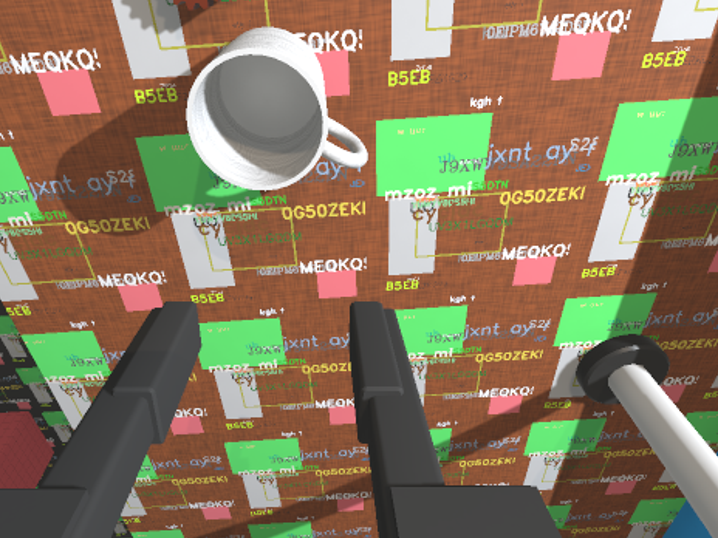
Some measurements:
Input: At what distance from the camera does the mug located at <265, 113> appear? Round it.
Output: 14in
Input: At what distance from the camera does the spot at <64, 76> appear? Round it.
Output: 13in
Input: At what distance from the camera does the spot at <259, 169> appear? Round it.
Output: 12in
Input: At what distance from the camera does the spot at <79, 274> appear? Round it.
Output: 16in
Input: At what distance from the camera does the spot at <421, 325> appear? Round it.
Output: 19in
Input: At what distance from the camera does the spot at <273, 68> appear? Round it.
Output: 13in
